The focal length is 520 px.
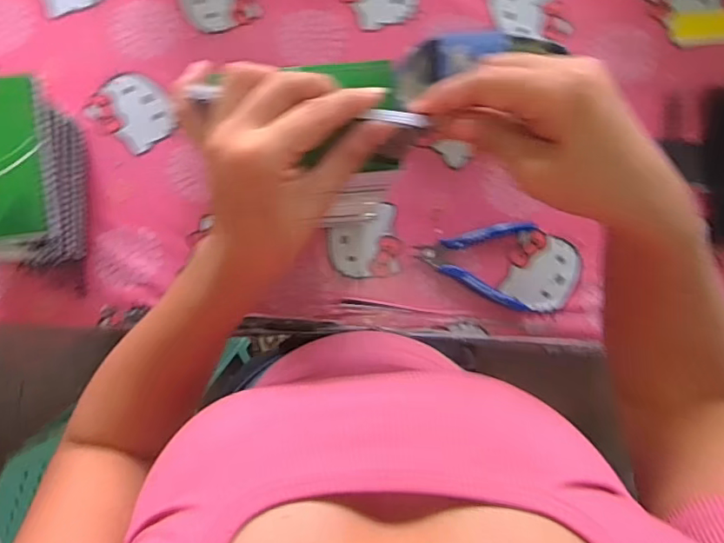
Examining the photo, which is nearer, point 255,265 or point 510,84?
point 510,84

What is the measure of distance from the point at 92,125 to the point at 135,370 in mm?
311

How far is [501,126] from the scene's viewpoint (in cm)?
27.1

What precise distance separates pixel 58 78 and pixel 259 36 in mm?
207

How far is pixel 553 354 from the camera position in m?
0.612

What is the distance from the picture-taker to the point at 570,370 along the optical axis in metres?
0.602

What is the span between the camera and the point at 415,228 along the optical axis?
0.548 m

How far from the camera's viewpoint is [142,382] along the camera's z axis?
0.314 meters

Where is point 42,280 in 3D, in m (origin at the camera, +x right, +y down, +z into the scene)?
(-0.315, 0.009, 0.489)

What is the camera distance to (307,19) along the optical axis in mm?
533

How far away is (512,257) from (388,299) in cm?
13.0

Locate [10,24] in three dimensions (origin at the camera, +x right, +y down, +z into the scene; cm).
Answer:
(-35.5, -25.0, 49.9)

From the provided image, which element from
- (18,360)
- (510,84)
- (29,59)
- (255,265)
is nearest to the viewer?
(510,84)

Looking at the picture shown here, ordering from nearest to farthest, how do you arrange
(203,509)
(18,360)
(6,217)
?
(203,509) < (6,217) < (18,360)

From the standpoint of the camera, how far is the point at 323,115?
0.873 ft

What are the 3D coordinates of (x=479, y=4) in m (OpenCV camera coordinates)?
(0.119, -0.274, 0.549)

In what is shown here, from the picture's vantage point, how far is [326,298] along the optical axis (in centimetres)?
52.1

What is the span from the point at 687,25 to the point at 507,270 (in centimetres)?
31.6

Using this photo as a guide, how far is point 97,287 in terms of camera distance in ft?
1.630

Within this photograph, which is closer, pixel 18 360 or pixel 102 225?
pixel 102 225

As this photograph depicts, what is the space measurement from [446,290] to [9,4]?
530 mm

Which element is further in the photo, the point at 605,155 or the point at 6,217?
the point at 6,217

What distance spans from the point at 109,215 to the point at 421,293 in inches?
12.69
